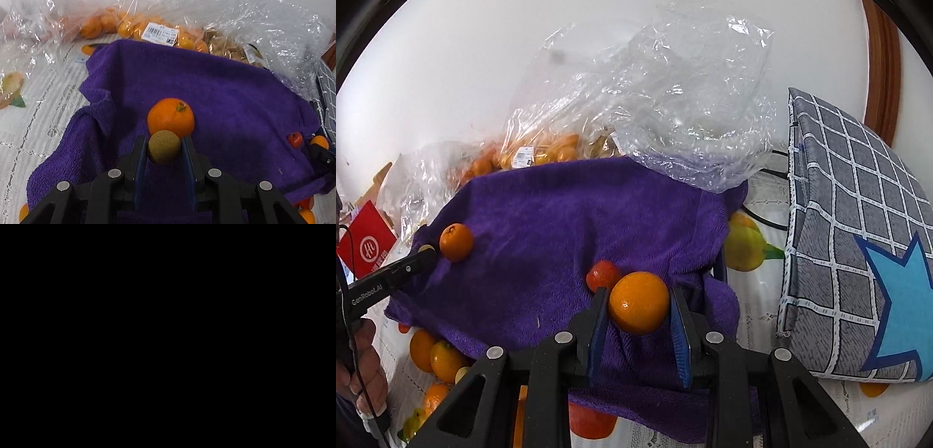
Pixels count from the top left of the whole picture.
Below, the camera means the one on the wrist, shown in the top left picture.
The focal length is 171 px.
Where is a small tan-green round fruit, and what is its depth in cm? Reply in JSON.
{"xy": [164, 146], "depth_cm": 10.8}
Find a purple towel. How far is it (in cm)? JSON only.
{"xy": [222, 94], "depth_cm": 23.1}
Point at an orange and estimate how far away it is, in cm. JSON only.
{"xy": [170, 117], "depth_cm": 13.9}
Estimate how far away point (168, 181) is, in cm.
13.1
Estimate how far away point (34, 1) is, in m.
0.181
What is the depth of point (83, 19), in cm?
23.4
